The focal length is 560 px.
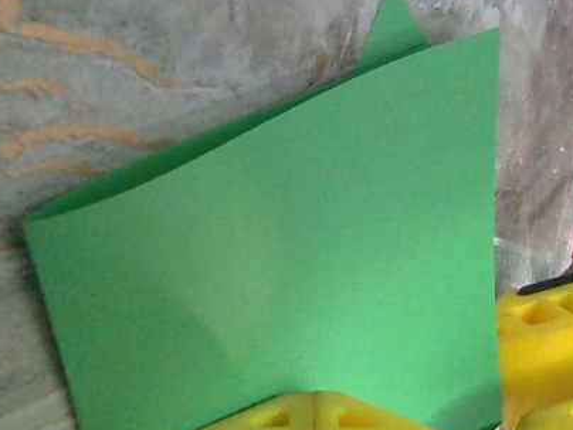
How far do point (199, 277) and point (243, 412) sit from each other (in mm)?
26

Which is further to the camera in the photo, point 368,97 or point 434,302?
point 434,302

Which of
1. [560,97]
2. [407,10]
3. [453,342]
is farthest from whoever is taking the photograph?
[560,97]

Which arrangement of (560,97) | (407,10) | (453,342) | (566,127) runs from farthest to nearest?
(566,127) > (560,97) > (453,342) > (407,10)

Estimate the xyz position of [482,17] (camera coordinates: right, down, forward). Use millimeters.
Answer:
(45, -45, 125)

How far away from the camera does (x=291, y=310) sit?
0.083 m

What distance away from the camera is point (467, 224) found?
0.112 meters

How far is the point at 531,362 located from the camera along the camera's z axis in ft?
0.467

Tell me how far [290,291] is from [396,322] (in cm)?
3.1

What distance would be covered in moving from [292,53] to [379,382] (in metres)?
0.063

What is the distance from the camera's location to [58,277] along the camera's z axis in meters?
0.053

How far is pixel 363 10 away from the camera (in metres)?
0.085

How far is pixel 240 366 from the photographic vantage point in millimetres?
77

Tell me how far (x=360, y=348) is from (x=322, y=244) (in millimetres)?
24

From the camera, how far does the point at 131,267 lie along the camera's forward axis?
2.34 inches

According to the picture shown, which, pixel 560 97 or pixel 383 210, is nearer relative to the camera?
pixel 383 210

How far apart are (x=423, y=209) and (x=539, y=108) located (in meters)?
0.112

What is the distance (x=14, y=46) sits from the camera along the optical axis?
4.5 cm

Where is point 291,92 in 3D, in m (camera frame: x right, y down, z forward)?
(0.001, -0.017, 0.076)

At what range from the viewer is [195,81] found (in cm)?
6.2

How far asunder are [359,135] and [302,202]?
0.015 metres

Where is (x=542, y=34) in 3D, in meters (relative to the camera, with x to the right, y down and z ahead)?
(0.078, -0.055, 0.167)

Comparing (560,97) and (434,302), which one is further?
(560,97)
